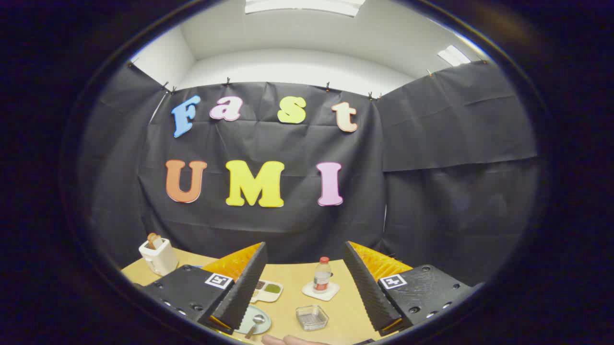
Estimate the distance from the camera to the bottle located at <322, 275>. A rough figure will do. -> I'd estimate 42 cm.
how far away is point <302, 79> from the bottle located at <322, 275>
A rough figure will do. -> It comes to 141 cm.
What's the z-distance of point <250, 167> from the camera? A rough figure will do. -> Depth: 83 cm.
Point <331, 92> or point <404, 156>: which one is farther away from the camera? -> I'd go with point <331, 92>.
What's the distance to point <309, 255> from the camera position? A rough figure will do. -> Roughly 82 cm from the viewpoint.
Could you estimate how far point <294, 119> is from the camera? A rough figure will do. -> It's 95 cm away.
